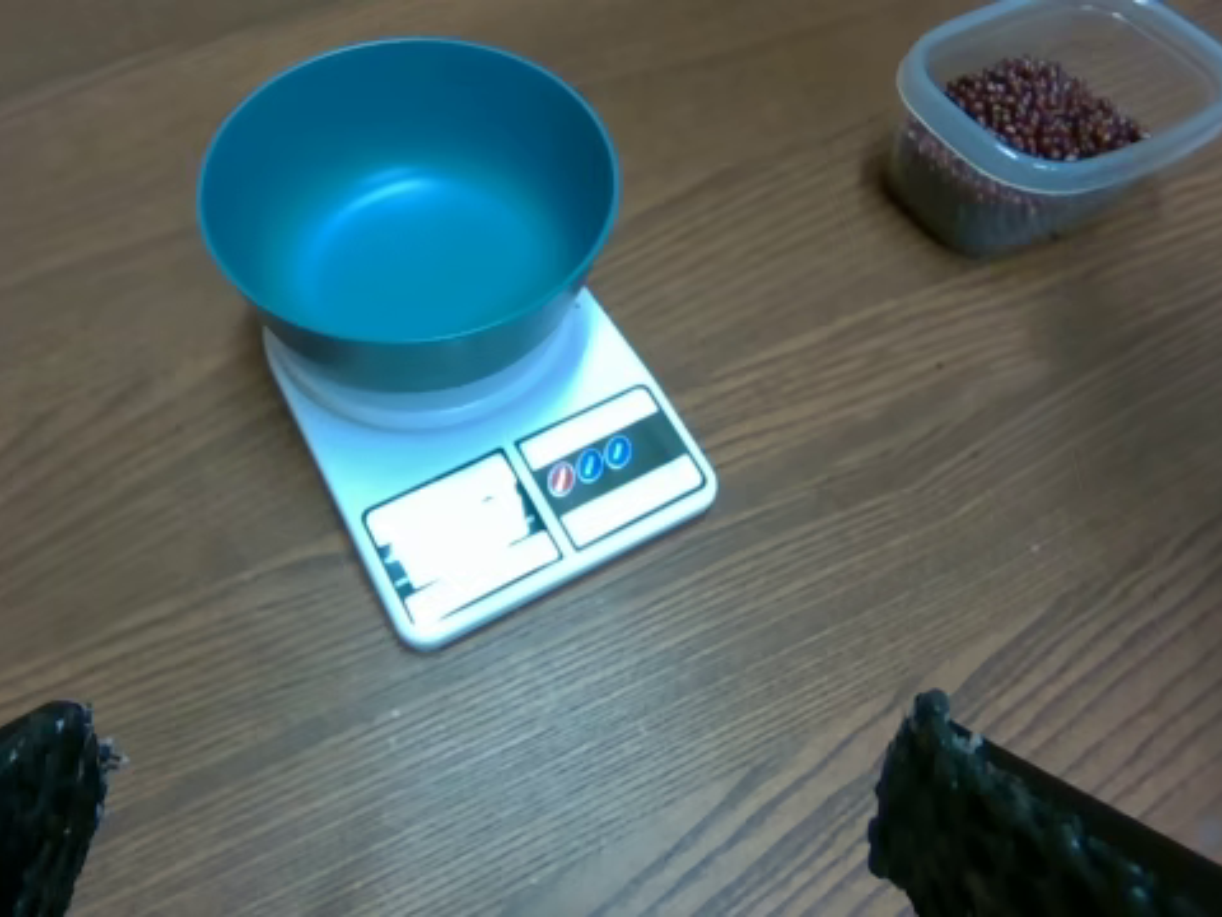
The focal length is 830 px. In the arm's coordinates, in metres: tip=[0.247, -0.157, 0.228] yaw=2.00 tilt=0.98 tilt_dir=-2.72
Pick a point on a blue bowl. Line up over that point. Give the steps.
Blue bowl: pixel (408, 205)
Where the gripper would land: (488, 882)
Offset right in the image ≈ -0.044 m
Offset up in the image ≈ 0.290 m
Image right, in the arm's axes = (cos(yaw), sin(yaw)) = (cos(2.00), sin(2.00)) = (-0.416, 0.909)
Image up, in the arm's axes = (-sin(yaw), cos(yaw)) = (-0.909, -0.416)
Move = offset right × image right + offset up × image up = -0.044 × (-0.416, 0.909) + 0.290 × (-0.909, -0.416) = (-0.245, -0.161) m
New position = tip + move = (0.247, -0.157) + (-0.245, -0.161) = (0.002, -0.318) m
Length of the move = √((-0.245)² + (-0.161)²) = 0.293 m
Lined up before moving (within 0.02 m)? 0.293 ≥ 0.02, so no
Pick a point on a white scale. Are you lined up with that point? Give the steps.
White scale: pixel (540, 495)
Where the gripper would land: (488, 882)
Offset right in the image ≈ 0.019 m
Offset up in the image ≈ 0.147 m
Image right, in the arm's axes = (cos(yaw), sin(yaw)) = (cos(2.00), sin(2.00)) = (-0.416, 0.909)
Image up, in the arm's axes = (-sin(yaw), cos(yaw)) = (-0.909, -0.416)
Move = offset right × image right + offset up × image up = 0.019 × (-0.416, 0.909) + 0.147 × (-0.909, -0.416) = (-0.142, -0.044) m
New position = tip + move = (0.247, -0.157) + (-0.142, -0.044) = (0.105, -0.201) m
Length of the move = √((-0.142)² + (-0.044)²) = 0.149 m
Lined up (within 0.02 m)? 0.149 ≥ 0.02, so no
